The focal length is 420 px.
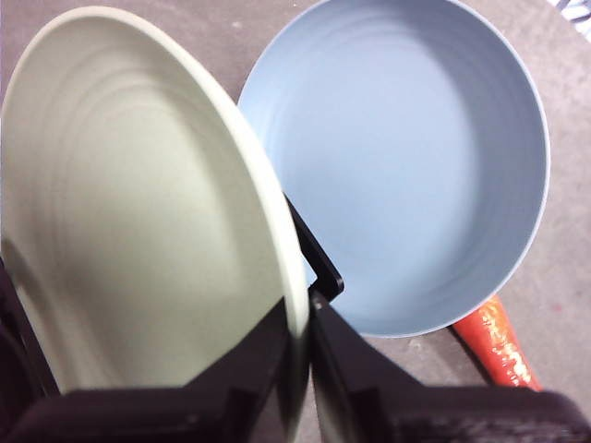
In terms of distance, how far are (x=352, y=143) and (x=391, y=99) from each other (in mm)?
35

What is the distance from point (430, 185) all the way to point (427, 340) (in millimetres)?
143

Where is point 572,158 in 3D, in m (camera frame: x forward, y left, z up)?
(0.503, -0.323, 0.076)

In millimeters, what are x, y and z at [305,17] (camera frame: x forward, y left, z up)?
(245, -2, 119)

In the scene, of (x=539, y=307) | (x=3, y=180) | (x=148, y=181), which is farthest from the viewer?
(x=539, y=307)

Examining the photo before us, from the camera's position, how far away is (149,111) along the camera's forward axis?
0.504 feet

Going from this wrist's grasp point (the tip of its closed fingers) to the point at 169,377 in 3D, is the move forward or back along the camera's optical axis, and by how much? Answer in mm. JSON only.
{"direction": "forward", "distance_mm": 38}

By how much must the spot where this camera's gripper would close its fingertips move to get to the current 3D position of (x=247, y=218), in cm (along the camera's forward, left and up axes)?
(0.7, 1.8, 2.8)

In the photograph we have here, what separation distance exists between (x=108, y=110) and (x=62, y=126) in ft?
0.101

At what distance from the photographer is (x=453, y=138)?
0.231 metres

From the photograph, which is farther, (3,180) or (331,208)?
(331,208)

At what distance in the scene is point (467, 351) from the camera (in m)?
0.333

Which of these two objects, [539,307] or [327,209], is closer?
[327,209]

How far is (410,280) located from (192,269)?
0.142 meters

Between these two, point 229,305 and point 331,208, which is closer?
point 229,305

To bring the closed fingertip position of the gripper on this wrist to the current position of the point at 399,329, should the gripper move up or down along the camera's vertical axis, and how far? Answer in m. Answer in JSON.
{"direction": "down", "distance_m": 0.035}

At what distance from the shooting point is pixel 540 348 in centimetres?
35.5

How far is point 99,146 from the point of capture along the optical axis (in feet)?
0.563

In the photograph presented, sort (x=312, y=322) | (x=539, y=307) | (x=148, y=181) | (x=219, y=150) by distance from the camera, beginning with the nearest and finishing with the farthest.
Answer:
(x=312, y=322) → (x=219, y=150) → (x=148, y=181) → (x=539, y=307)

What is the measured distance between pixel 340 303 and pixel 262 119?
0.134 metres

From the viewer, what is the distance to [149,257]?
0.169 metres

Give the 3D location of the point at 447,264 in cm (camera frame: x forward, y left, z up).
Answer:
(23.5, -8.1, -2.4)

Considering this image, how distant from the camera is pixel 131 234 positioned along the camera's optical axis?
0.172 meters

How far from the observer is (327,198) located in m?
0.278

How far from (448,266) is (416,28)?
13.1 centimetres

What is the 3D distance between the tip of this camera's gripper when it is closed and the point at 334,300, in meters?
0.142

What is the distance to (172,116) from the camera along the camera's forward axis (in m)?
0.149
